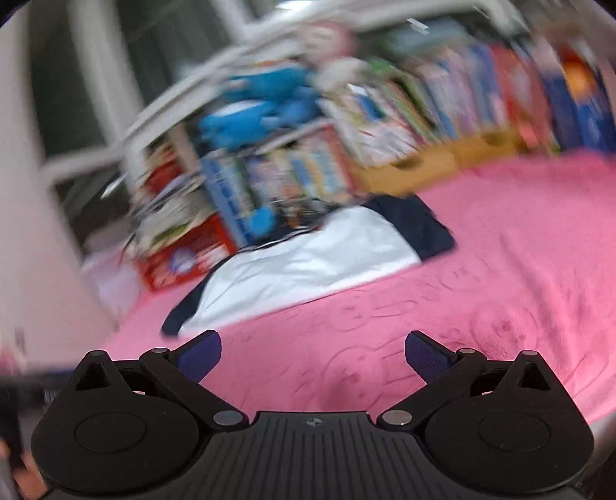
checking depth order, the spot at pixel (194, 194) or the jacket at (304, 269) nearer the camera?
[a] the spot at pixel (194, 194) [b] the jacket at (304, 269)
[b]
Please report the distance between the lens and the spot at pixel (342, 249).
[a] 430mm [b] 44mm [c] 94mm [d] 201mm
[a]
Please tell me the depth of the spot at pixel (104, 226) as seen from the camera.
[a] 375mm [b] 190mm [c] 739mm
[c]
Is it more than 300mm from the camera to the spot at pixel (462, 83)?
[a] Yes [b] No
[a]
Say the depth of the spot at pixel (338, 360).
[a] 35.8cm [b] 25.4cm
[b]
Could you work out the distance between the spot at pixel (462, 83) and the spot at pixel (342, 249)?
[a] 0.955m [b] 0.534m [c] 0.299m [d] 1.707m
[b]
